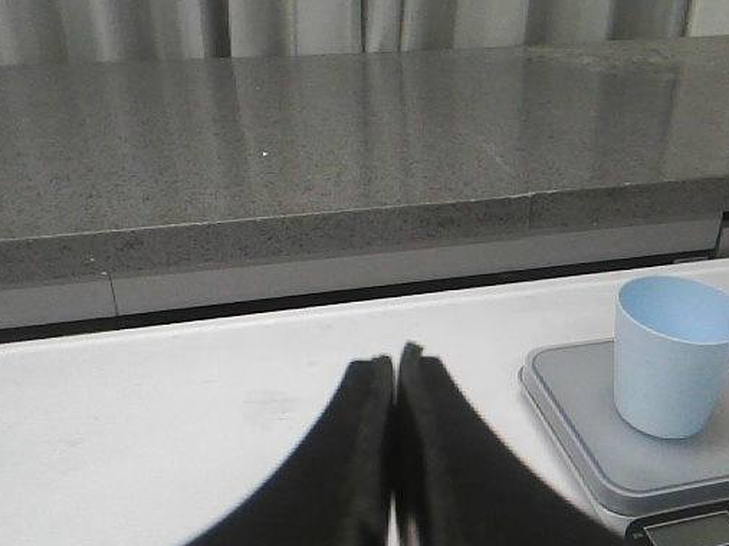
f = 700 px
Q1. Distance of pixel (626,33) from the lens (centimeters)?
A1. Maybe 127.2 cm.

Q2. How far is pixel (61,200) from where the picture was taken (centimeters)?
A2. The depth is 64.0 cm.

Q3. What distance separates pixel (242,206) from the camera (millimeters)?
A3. About 625 mm from the camera.

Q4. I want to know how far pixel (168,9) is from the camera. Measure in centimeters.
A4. Pixel (168,9) sits about 110.8 cm away.

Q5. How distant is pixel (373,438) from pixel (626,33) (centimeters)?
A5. That's roughly 135.5 cm.

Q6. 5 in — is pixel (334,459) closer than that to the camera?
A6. yes

